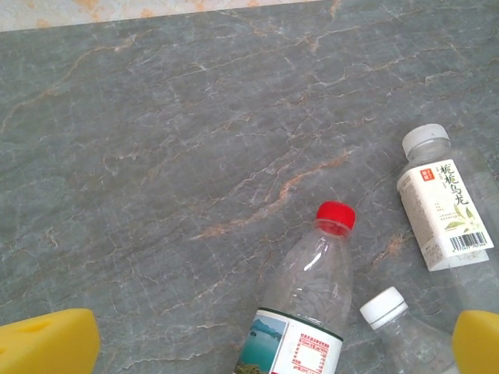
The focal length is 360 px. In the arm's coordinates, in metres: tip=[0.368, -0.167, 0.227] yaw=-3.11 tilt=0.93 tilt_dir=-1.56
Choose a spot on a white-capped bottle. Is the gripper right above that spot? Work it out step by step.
White-capped bottle: at (470, 239)
Going straight down, the gripper lands at: (273, 357)
Error right in the image ≈ 0.150 m
Error up in the image ≈ 0.080 m
Image right, in the arm's axes = (cos(yaw), sin(yaw)) = (cos(-3.11), sin(-3.11)) = (-1.000, -0.032)
Image up, in the arm's axes = (-sin(yaw), cos(yaw)) = (0.032, -1.000)
Move = error right × image right + error up × image up = 0.150 × (-1.000, -0.032) + 0.080 × (0.032, -1.000) = (-0.147, -0.085) m
New position = tip + move = (0.368, -0.167) + (-0.147, -0.085) = (0.221, -0.252) m
Length of the move = √((-0.147)² + (-0.085)²) = 0.170 m
Lined up (within 0.02 m)? 0.170 ≥ 0.02, so no
